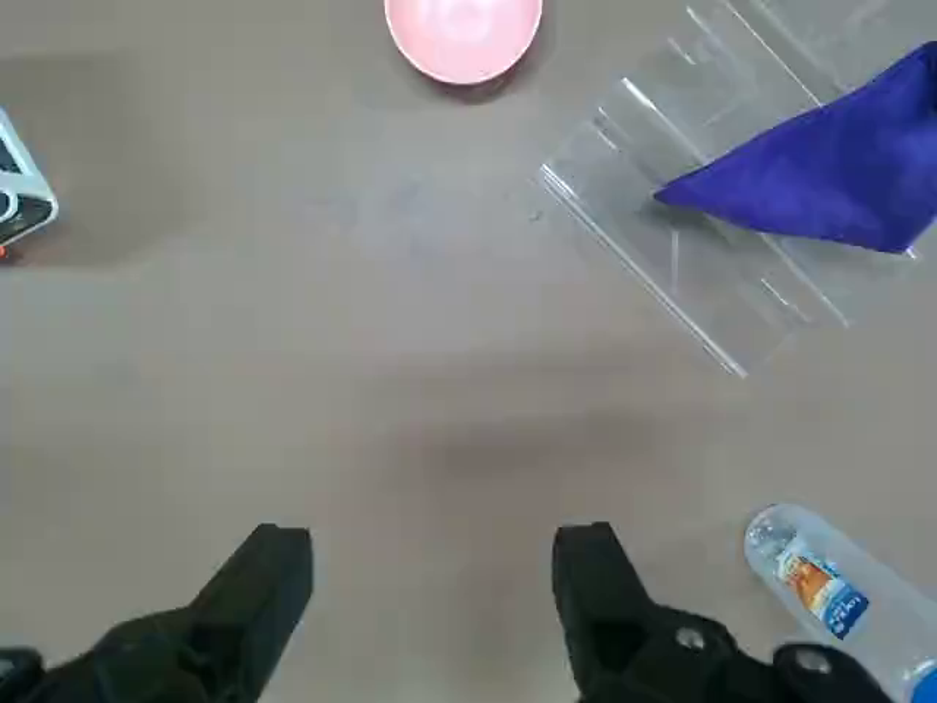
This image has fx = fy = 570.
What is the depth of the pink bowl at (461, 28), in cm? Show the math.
True size ≈ 12.2 cm
Edge pixels: (394, 43), (532, 43)
Size in the image = 532 - 394 = 138 px
Depth = focal length · true size / size in the image = 570 · 12.2 / 138 = 50.4 cm
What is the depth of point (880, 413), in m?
0.58
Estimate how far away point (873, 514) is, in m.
0.60
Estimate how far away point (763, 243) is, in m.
0.55
